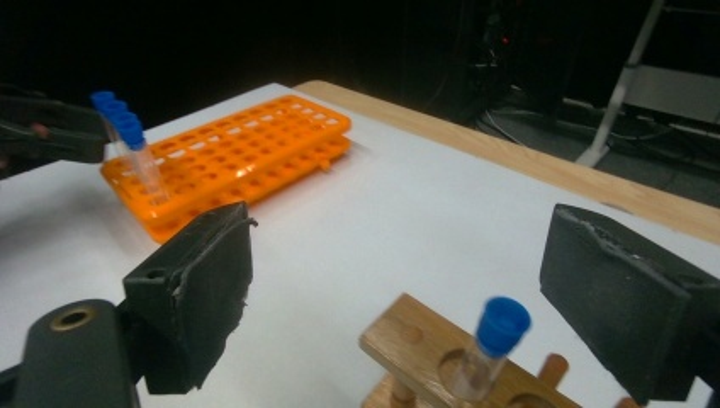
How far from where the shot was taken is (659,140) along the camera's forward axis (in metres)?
1.691

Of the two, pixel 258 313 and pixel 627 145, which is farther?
pixel 627 145

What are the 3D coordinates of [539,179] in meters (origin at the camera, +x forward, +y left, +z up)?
(0.440, -0.215, 0.029)

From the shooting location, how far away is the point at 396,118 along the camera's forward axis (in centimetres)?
57.6

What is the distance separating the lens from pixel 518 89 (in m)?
2.046

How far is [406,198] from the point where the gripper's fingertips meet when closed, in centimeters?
27.9

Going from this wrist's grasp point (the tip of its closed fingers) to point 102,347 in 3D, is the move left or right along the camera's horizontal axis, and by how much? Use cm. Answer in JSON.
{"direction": "left", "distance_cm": 4.5}

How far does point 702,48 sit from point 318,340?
1862mm

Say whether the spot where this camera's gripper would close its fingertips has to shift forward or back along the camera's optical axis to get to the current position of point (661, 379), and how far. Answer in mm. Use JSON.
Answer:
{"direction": "back", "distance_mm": 49}

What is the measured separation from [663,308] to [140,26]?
1.256 metres

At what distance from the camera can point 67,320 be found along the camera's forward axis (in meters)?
0.059

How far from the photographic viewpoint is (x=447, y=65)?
4.907 feet

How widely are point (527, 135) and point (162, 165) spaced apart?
1764 millimetres

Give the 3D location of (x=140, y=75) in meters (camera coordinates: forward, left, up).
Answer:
(1.053, 0.630, 0.367)

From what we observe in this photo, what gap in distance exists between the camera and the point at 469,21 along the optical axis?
1.412m

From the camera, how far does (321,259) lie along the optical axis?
1.059 feet

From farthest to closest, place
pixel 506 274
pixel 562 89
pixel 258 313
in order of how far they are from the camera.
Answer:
pixel 562 89
pixel 506 274
pixel 258 313

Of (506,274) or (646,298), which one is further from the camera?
(506,274)

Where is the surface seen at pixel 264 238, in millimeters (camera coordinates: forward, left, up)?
(346, 89, -33)

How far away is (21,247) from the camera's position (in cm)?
34.5

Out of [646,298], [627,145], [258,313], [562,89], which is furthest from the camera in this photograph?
[627,145]

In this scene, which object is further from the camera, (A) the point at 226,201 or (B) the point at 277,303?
(A) the point at 226,201

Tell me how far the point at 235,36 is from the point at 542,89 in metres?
1.340

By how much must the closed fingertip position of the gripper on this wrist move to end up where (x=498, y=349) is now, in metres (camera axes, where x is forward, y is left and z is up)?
(0.019, -0.041, -0.046)

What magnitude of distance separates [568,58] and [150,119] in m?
1.539

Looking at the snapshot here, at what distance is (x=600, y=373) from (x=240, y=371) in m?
0.236

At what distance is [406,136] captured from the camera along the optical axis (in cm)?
49.1
